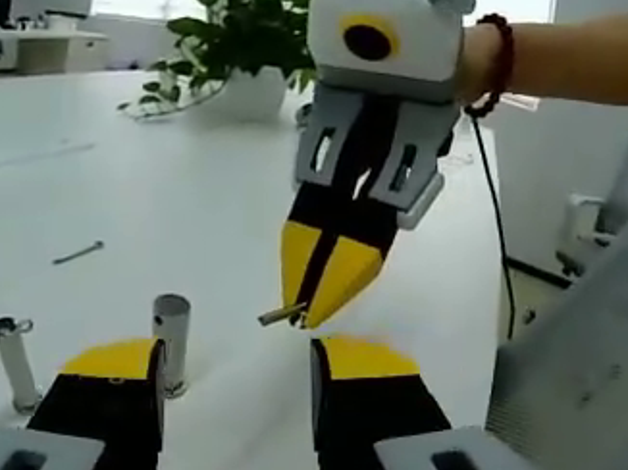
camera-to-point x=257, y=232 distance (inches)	16.7
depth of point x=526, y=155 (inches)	82.7
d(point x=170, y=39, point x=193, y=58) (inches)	109.9
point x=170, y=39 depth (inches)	119.0
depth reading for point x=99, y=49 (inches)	111.7
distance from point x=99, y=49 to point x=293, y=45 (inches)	115.8
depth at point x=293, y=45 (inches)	30.8
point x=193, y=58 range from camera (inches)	29.2
